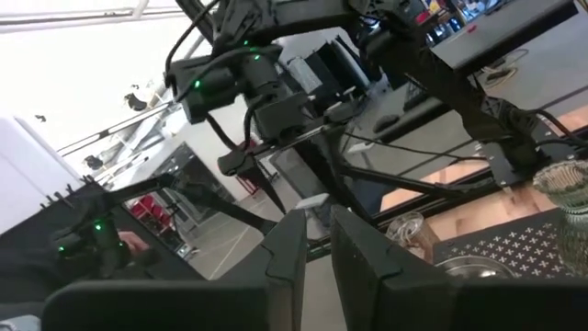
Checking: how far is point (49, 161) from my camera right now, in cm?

238.4 centimeters.

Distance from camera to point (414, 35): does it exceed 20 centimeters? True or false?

True.

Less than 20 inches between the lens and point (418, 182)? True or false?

False.

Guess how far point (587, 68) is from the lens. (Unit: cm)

215.4 centimeters.

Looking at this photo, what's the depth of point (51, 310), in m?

0.036 meters.

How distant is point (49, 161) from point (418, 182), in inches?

111.2 inches.

